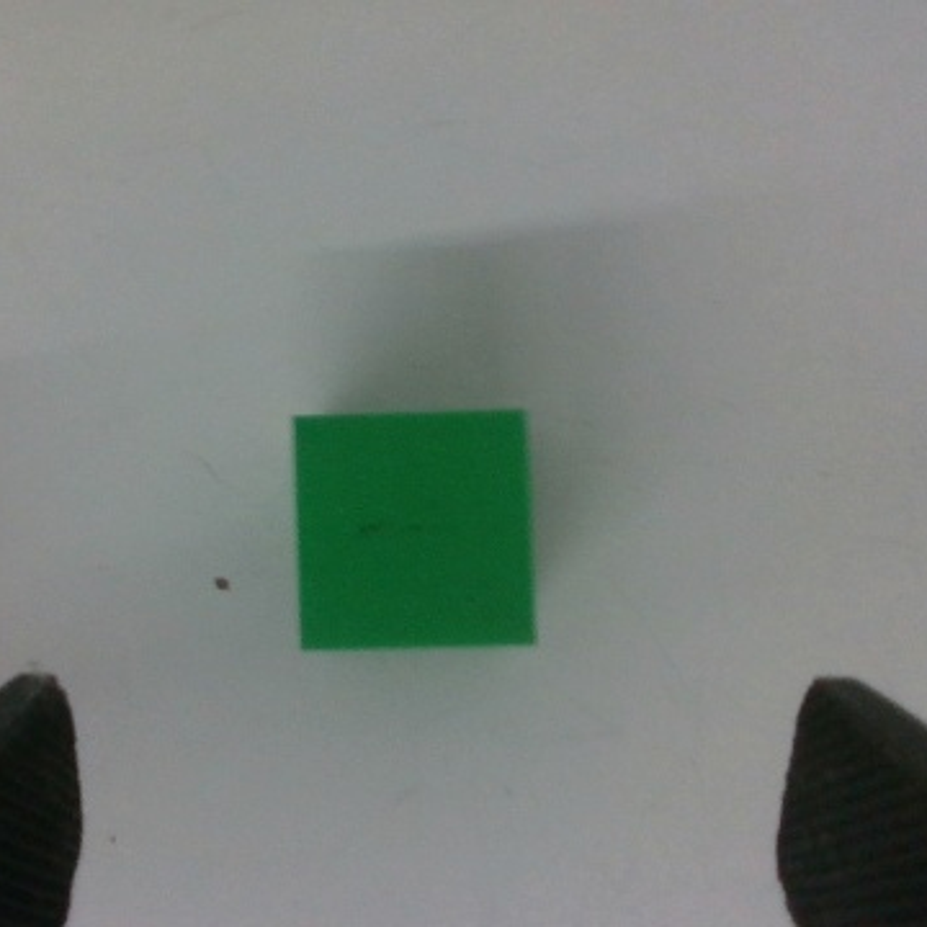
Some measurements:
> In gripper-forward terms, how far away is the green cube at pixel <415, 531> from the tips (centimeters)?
12.4
